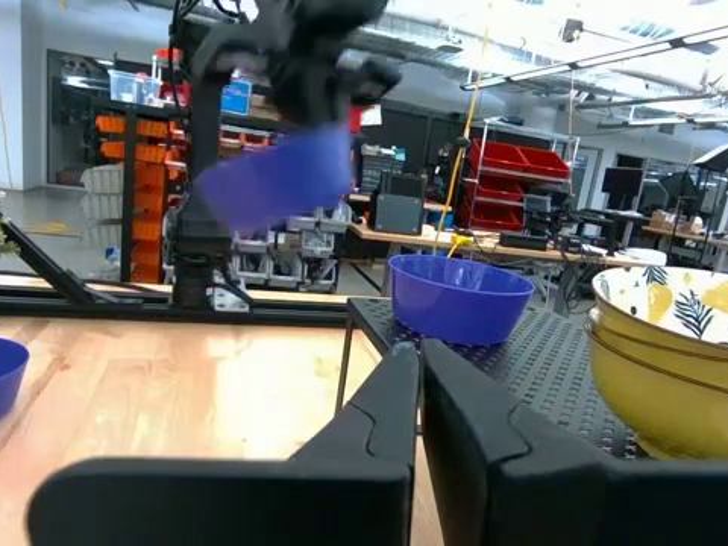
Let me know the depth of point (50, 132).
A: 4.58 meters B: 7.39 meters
A

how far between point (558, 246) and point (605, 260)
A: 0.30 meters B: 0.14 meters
A

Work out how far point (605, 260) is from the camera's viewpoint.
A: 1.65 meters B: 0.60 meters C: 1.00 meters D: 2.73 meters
D

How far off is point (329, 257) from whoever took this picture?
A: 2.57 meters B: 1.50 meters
A

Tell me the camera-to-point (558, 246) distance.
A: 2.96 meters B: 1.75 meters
A

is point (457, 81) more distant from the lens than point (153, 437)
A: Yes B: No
A

